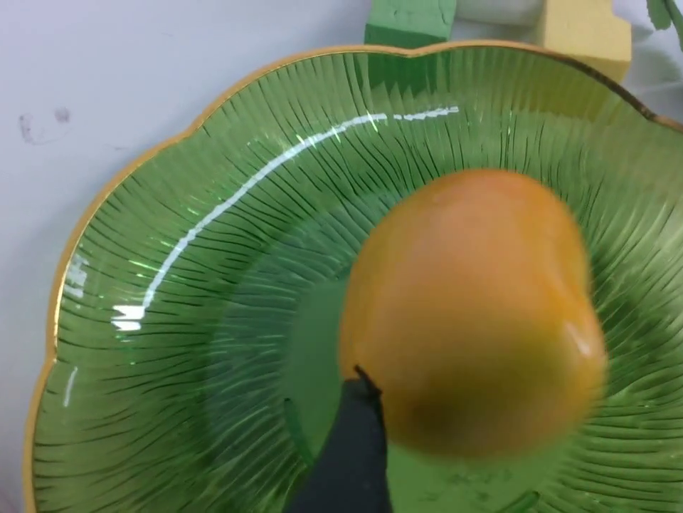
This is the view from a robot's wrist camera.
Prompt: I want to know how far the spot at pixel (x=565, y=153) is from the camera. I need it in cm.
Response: 25.0 cm

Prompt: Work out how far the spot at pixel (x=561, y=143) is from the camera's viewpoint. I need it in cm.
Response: 25.1 cm

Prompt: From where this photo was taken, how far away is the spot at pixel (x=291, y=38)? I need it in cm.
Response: 32.8 cm

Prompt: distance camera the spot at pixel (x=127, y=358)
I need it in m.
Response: 0.207 m

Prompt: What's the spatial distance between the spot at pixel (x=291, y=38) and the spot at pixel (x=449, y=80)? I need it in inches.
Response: 4.3 in

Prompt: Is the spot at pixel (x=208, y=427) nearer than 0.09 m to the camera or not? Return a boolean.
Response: false

